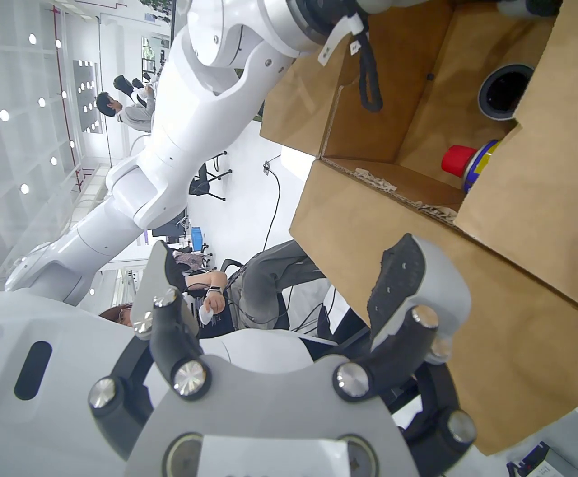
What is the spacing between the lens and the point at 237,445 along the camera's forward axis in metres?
0.045

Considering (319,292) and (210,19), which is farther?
(319,292)

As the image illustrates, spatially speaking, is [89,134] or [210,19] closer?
[210,19]

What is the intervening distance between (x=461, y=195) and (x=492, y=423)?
0.701 feet

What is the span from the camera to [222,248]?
364.9 cm

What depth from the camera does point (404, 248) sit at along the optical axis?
8.6 centimetres

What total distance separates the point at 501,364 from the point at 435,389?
11.3 cm

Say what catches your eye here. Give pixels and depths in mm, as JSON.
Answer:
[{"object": "red cap", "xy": [459, 161], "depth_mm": 231}]

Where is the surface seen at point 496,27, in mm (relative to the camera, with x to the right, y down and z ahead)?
(250, -238, 212)

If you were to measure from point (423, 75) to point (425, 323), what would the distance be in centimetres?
36.2

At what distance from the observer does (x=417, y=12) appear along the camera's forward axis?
0.771ft

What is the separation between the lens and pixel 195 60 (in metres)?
0.202

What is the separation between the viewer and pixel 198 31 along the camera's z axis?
179 mm

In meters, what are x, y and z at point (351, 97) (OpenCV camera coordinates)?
(0.084, -0.164, 0.261)

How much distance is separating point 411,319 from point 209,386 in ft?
0.209

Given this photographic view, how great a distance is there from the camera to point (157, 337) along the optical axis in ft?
0.226

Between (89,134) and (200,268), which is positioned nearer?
(200,268)

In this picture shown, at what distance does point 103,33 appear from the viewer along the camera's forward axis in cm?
433.2
